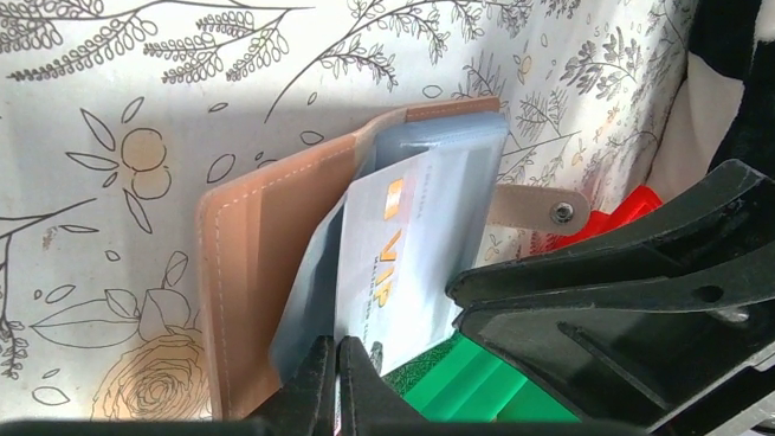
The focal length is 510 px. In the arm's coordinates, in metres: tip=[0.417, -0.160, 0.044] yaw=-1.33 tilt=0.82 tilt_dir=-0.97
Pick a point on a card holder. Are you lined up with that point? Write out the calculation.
Card holder: pixel (263, 211)
Going straight down, the gripper lands at: (274, 295)
Error right in the image ≈ -0.017 m
Error up in the image ≈ 0.046 m
Image right, in the arm's axes = (cos(yaw), sin(yaw)) = (cos(-1.33), sin(-1.33)) = (0.238, -0.971)
Image up, in the arm's axes = (-sin(yaw), cos(yaw)) = (0.971, 0.238)
Move = error right × image right + error up × image up = -0.017 × (0.238, -0.971) + 0.046 × (0.971, 0.238) = (0.041, 0.027) m
New position = tip + move = (0.417, -0.160) + (0.041, 0.027) = (0.458, -0.133) m
Distance to move = √(0.041² + 0.027²) = 0.049 m
Lined up (within 0.02 m)? 0.049 ≥ 0.02, so no
